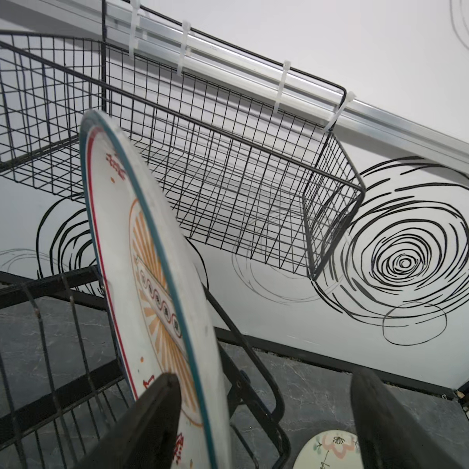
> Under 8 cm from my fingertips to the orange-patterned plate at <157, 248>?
yes
